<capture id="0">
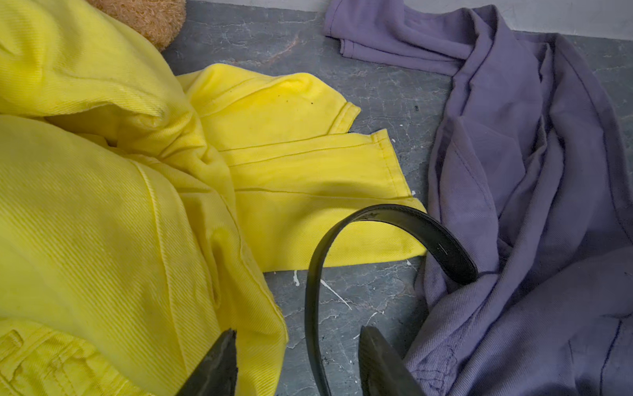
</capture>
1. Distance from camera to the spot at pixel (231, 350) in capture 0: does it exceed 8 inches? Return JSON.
{"value": false}
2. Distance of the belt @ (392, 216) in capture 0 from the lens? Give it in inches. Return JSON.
{"value_in": 10.1}
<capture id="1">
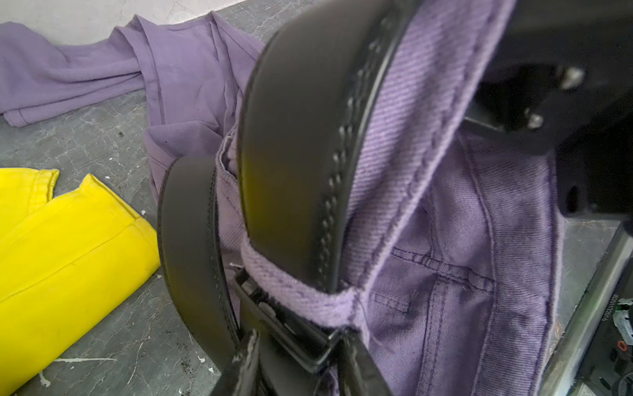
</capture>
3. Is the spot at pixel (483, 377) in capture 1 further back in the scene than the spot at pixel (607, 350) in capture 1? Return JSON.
{"value": false}
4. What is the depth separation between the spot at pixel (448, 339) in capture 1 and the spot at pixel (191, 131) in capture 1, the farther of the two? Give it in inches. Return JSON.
{"value_in": 7.0}
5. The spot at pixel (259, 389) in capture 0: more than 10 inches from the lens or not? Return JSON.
{"value": false}
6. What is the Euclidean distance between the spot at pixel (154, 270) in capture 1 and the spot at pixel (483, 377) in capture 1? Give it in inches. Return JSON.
{"value_in": 11.6}
